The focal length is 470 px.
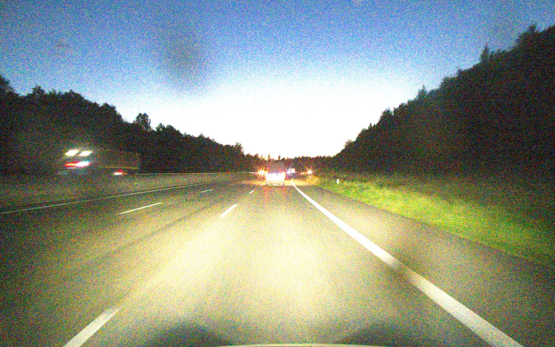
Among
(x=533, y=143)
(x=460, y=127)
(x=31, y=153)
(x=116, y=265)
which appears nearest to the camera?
(x=116, y=265)

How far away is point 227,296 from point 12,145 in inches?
3053

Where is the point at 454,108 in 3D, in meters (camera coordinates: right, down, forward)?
(17.97, -6.22, 48.60)

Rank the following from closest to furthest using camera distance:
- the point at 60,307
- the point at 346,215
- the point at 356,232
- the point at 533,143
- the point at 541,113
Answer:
the point at 60,307
the point at 356,232
the point at 346,215
the point at 533,143
the point at 541,113

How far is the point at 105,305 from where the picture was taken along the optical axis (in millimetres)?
5338

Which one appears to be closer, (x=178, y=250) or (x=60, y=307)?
(x=60, y=307)

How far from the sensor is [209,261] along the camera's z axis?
783 centimetres

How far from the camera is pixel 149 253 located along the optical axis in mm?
8729

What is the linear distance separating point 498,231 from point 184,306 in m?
8.31

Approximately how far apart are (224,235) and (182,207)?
8.51 metres

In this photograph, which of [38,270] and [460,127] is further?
[460,127]

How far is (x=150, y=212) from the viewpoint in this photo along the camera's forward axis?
16.8 meters

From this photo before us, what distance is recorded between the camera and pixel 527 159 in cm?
2019

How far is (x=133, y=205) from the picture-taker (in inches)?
794

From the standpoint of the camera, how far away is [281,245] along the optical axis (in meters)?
9.94

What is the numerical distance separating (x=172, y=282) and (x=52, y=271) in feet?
6.56

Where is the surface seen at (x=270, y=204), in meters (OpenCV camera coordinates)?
(-0.53, 1.53, 22.38)

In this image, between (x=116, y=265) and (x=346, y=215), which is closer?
(x=116, y=265)

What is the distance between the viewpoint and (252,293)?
587cm

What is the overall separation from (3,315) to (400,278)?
510 centimetres

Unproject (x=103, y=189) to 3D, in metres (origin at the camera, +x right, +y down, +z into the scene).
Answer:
(-10.69, 1.10, 27.86)

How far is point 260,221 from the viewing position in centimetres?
1474

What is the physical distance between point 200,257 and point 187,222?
5.83m
